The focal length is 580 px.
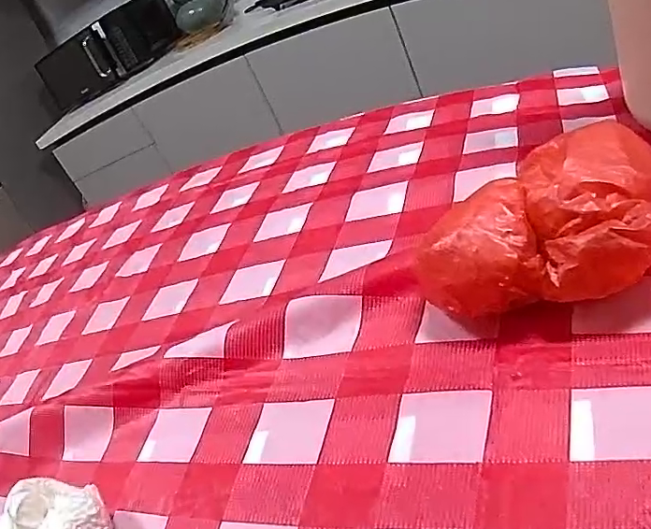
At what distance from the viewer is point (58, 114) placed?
2.179 metres

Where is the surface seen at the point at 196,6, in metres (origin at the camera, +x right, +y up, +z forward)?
(-0.479, 0.947, 1.893)

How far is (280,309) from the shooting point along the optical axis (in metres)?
0.265

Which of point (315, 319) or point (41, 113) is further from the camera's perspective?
point (41, 113)

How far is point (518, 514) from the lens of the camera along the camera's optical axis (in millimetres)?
152

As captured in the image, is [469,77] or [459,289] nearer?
[459,289]

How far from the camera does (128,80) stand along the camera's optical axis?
1.870m

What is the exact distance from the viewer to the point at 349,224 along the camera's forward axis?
1.069 feet

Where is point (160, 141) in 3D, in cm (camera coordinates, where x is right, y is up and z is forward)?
(-54.8, 42.7, 183.8)

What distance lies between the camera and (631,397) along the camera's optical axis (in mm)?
167

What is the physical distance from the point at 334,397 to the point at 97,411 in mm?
136

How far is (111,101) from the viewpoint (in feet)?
5.910

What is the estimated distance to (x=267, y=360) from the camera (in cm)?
25.9

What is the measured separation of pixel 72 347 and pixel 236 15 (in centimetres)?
186.9

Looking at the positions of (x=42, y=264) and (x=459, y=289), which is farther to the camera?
(x=42, y=264)

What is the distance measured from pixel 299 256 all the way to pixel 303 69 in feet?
4.490

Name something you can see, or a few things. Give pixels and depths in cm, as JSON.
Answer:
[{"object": "crumpled orange plastic bag", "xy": [550, 234], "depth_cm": 19.4}]

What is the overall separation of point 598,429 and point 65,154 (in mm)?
2142
